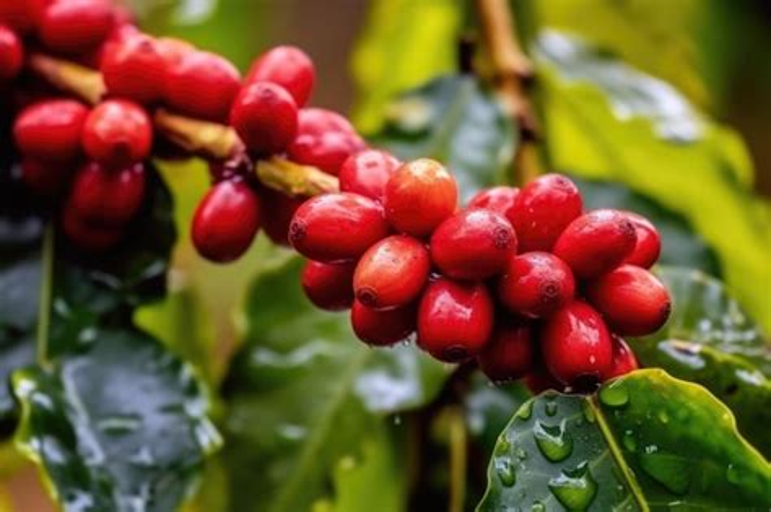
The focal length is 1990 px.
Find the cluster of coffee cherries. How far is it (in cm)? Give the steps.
Position in the image: (482, 270)
Endpoints: (290, 228), (667, 316)
Apparent size = sqrt((667 - 290)**2 + (316 - 228)**2) = 387 px
Physical size ~ 5.8 cm
Depth = focal length * physical size / apparent size = 1990 * 5.8 / 387 = 29.8 cm
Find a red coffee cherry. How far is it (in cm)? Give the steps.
Position in the image: (337, 226)
Endpoints: (290, 234), (384, 220)
Apparent size = sqrt((384 - 290)**2 + (234 - 220)**2) = 95 px
Physical size ~ 1.4 cm
Depth = focal length * physical size / apparent size = 1990 * 1.4 / 95 = 29.3 cm
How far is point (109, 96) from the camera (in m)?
0.351
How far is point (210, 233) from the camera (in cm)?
32.7
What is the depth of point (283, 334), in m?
0.418
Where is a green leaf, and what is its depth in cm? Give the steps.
Position in the image: (453, 130)
Endpoints: (389, 104), (511, 155)
Apparent size = sqrt((511 - 389)**2 + (155 - 104)**2) = 132 px
Physical size ~ 2.9 cm
Depth = focal length * physical size / apparent size = 1990 * 2.9 / 132 = 43.7 cm
